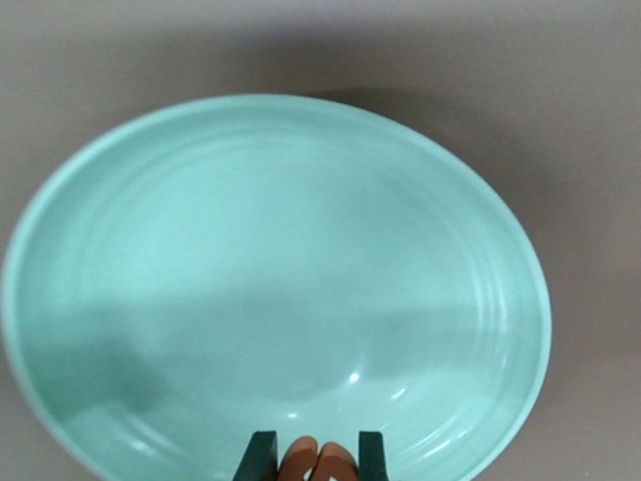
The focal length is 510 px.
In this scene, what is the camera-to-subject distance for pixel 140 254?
0.194m

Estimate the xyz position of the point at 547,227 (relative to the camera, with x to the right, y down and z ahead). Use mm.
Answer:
(86, -5, 190)

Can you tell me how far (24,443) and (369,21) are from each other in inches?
9.55

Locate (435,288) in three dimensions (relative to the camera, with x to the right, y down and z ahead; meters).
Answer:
(0.045, 0.019, 0.195)

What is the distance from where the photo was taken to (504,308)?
0.188 metres

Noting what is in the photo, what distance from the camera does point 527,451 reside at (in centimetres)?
23.9

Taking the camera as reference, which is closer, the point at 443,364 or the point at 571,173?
the point at 571,173

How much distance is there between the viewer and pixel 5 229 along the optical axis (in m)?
0.198

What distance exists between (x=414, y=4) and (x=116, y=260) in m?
0.136

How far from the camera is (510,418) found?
0.649 feet

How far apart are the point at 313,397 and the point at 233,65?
5.40 inches

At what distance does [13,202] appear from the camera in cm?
19.4

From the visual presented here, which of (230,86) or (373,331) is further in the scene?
(373,331)

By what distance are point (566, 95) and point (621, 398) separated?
0.144 m

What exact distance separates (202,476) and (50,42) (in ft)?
0.607

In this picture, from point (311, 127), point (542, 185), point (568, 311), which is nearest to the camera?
point (311, 127)

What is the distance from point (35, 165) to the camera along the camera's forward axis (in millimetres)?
187

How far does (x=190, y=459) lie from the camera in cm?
23.2

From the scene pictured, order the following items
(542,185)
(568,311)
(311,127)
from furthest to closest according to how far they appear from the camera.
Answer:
(568,311) > (542,185) > (311,127)

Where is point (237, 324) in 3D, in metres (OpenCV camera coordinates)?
(-0.033, 0.034, 0.207)

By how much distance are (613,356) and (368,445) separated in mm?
134

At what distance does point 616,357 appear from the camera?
214mm

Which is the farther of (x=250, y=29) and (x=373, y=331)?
(x=373, y=331)
